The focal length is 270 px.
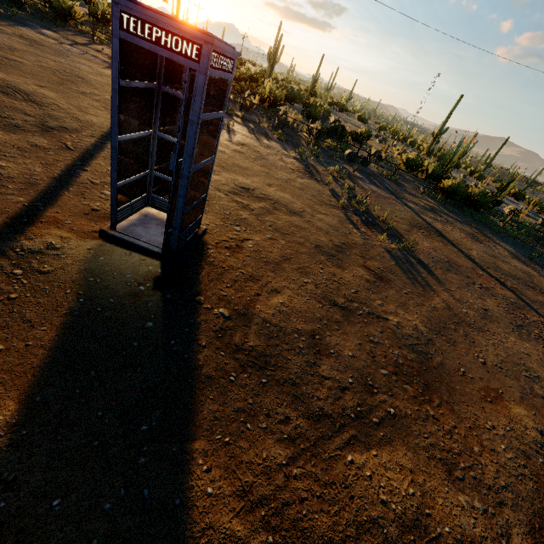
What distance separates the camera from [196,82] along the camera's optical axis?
2783 mm

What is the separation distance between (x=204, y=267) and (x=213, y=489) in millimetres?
2777

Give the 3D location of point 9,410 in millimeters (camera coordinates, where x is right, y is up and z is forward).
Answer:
(-2005, -1063, 2080)

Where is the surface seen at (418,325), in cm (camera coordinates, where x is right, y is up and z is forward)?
(271, -98, 504)

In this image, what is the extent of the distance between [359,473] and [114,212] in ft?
13.9

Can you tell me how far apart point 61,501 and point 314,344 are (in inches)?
110

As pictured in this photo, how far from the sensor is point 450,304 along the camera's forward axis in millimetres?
6195

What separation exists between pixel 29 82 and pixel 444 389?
1243cm

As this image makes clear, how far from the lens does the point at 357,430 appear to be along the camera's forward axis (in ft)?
9.75

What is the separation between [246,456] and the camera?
2398mm

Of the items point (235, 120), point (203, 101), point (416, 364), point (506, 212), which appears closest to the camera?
point (203, 101)

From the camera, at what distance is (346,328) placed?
426 cm

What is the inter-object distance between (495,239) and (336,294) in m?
14.0

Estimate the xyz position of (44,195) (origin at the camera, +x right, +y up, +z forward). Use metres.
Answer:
(-3.58, 1.21, 4.28)

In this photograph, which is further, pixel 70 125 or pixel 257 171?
pixel 257 171

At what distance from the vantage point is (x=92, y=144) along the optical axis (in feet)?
20.3

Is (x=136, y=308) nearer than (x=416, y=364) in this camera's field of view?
Yes

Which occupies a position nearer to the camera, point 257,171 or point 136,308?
point 136,308

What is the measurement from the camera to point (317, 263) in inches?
217

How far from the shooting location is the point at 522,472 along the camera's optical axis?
324 cm

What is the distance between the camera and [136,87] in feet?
10.8

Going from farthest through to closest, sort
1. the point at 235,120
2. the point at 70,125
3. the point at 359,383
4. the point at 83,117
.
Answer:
1. the point at 235,120
2. the point at 83,117
3. the point at 70,125
4. the point at 359,383

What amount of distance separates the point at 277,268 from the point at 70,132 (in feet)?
19.3
